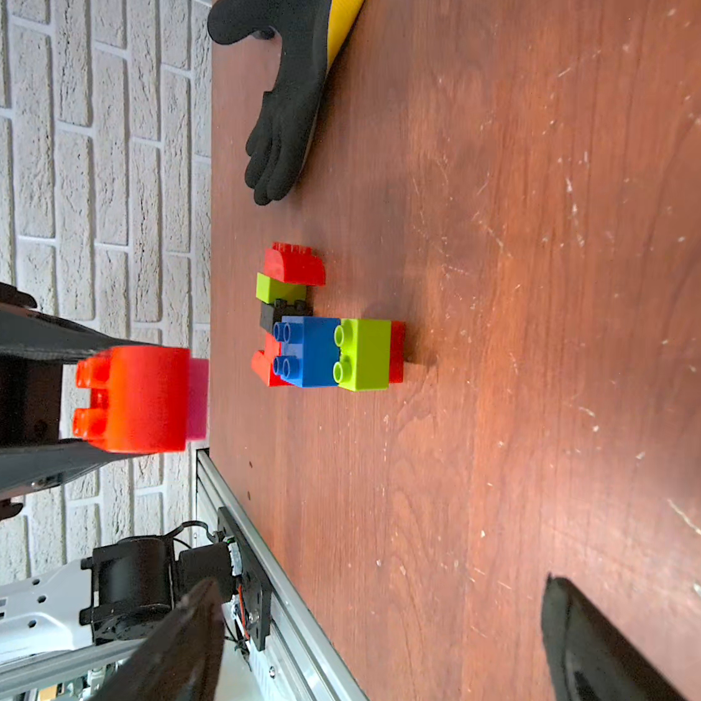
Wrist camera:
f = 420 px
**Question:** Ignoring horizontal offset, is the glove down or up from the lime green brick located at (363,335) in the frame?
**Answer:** Up

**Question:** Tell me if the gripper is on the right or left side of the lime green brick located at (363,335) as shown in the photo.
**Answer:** Right

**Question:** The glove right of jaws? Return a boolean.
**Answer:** False

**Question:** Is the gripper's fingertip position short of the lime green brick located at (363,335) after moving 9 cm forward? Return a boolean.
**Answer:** True

